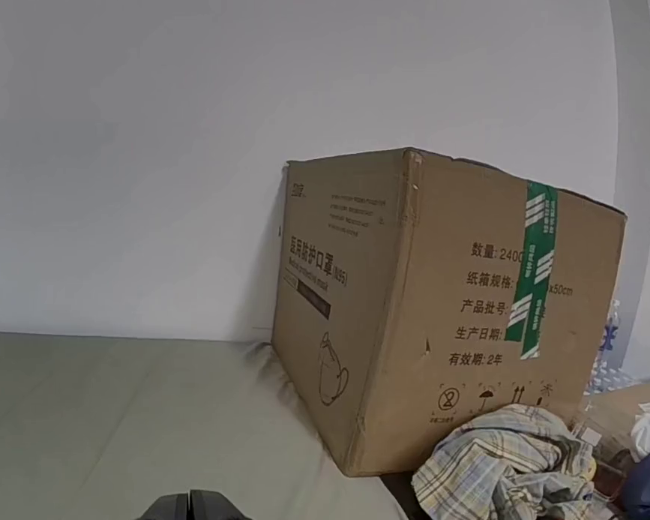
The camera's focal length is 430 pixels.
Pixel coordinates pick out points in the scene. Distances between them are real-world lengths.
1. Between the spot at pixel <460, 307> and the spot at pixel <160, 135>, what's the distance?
About 803 millimeters.
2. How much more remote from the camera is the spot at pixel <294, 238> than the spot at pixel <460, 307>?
About 412 millimeters.
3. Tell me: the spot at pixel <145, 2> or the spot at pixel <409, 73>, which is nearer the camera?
The spot at pixel <145, 2>.
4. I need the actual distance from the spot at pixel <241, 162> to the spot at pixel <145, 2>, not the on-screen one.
About 500 millimeters.
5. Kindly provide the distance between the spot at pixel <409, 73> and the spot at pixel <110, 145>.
About 857 millimeters.
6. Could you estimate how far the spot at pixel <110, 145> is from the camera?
About 949 millimeters.
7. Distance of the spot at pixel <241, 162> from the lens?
About 1076 millimeters.
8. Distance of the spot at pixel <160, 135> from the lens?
About 990 millimeters.
